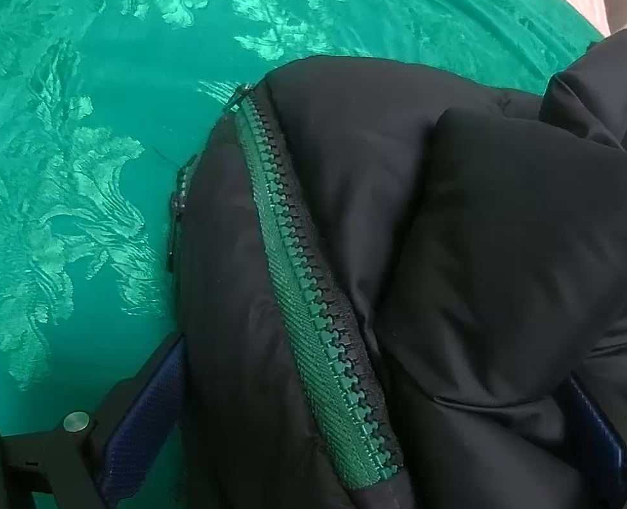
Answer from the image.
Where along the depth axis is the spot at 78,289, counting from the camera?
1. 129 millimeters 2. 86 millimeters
1. 129 millimeters
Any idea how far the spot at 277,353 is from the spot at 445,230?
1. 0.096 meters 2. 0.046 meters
2. 0.046 meters
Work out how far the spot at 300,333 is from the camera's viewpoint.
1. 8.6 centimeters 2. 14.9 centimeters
1. 8.6 centimeters
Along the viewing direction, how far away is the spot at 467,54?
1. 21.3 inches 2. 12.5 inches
2. 12.5 inches
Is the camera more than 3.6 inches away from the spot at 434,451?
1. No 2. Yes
1. No
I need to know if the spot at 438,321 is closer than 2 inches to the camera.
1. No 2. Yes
1. No
